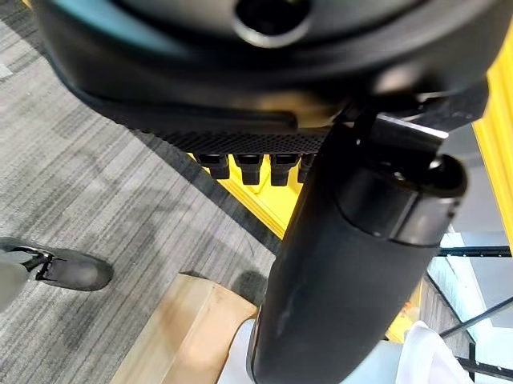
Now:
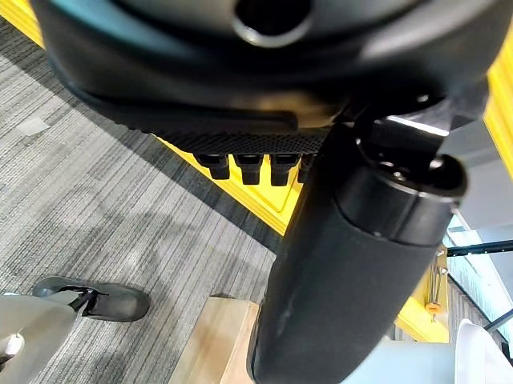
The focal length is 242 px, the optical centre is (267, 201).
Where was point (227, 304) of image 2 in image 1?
[193, 281]
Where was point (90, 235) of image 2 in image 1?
[51, 197]
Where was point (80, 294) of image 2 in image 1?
[35, 256]
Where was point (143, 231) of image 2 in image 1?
[111, 199]
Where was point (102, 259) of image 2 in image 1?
[62, 224]
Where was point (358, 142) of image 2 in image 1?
on the gripper
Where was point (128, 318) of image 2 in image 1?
[87, 287]
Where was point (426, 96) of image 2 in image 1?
on the gripper
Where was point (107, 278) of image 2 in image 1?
[66, 243]
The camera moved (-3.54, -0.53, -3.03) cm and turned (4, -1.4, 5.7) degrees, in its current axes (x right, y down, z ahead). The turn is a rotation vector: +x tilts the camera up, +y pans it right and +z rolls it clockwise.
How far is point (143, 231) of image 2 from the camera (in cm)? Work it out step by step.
In image 1: (111, 199)
Lens distortion: small
With the camera's turn undone = (111, 199) rotated by (-4, 1.4, -5.7) degrees = (120, 231)
Disparity in x = 120 − 143 = -23 px
Pixels from centre = 120 − 267 = -147 px
Depth = (focal length × move right − pixels from centre × move ahead) / disparity = (242 × (-3.54) − (-147) × (-3.03)) / (-23) = (-856.68 − 445.41) / (-23) = -1302.09 / (-23) = 56.6 cm
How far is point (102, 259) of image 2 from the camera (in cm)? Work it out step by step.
In image 1: (62, 224)
Lens distortion: small
With the camera's turn undone = (62, 224) rotated by (-4, 1.4, -5.7) degrees = (74, 260)
Disparity in x = 74 − 102 = -28 px
Pixels from centre = 74 − 267 = -193 px
Depth = (focal length × move right − pixels from centre × move ahead) / disparity = (242 × (-3.54) − (-193) × (-3.03)) / (-28) = (-856.68 − 584.79) / (-28) = -1441.47 / (-28) = 51.5 cm
